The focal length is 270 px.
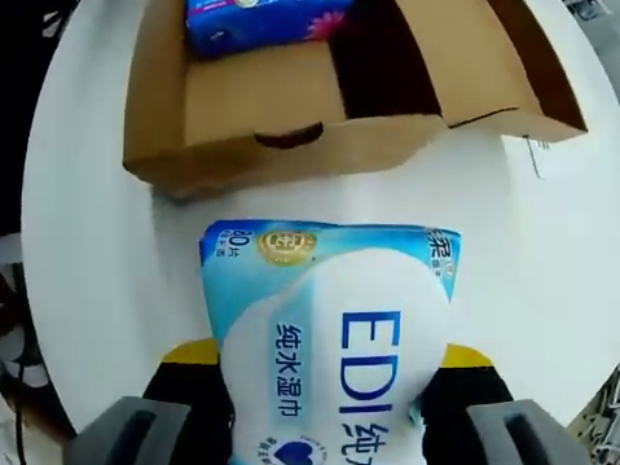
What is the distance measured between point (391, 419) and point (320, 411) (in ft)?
0.079

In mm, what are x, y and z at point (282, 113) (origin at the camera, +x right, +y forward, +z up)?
(-22, 199, 93)

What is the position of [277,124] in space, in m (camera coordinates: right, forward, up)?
(-0.025, 0.198, 0.083)

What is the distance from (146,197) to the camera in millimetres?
187

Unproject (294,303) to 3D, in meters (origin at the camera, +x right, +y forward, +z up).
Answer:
(-0.004, 0.073, -0.020)

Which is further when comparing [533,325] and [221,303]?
[533,325]

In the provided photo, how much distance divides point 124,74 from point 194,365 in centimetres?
26.8

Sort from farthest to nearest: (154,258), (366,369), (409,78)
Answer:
(154,258) → (409,78) → (366,369)

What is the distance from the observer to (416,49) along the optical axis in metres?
0.121

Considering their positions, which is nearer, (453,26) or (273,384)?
(273,384)

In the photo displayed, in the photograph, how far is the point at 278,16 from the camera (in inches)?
6.38

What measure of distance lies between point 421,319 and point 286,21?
224 millimetres

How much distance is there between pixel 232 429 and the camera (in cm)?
7.2

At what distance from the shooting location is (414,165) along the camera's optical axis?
0.208 meters

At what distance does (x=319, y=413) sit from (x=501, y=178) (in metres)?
0.260

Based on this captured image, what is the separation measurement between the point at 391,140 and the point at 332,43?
0.145 metres

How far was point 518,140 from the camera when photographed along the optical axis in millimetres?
223

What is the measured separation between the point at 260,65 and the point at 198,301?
19.8cm

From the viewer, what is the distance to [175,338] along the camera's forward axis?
0.601ft

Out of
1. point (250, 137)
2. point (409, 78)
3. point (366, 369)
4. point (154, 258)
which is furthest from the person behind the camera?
point (154, 258)

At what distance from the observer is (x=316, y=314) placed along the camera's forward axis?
72 millimetres

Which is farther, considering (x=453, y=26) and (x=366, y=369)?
(x=453, y=26)

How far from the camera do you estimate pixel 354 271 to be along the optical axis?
73 millimetres
